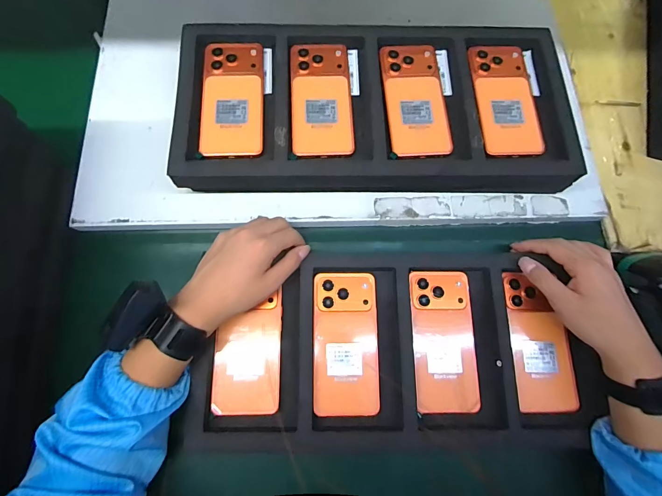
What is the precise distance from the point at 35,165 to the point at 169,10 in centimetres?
32.4

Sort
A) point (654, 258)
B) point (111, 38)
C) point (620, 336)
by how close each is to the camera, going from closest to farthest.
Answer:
point (620, 336), point (654, 258), point (111, 38)

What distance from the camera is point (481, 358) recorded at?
411 millimetres

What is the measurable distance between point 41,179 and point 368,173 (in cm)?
37.1

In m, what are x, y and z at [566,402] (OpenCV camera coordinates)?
(0.271, 0.178, 0.401)

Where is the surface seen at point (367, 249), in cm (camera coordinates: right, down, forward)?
(4.7, 0.2, 45.2)

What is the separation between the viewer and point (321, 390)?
39.8cm

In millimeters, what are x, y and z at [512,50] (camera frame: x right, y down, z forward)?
(243, -265, 464)

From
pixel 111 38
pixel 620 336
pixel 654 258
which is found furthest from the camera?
pixel 111 38

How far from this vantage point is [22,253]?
36.0 cm

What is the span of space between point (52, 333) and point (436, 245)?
0.480 meters

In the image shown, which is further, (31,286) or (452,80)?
(452,80)

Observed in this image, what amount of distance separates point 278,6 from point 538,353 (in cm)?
62.4

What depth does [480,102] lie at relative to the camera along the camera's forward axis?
1.460ft

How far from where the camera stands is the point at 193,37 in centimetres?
44.0

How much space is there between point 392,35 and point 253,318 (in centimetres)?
40.8

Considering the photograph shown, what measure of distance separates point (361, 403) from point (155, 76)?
0.523 meters

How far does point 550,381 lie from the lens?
1.340ft

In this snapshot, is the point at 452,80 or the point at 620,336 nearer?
the point at 620,336

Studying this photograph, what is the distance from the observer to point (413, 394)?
15.43 inches

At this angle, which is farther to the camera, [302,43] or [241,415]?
[302,43]

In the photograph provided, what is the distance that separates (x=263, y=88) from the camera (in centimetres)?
44.4

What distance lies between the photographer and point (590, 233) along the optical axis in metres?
0.472
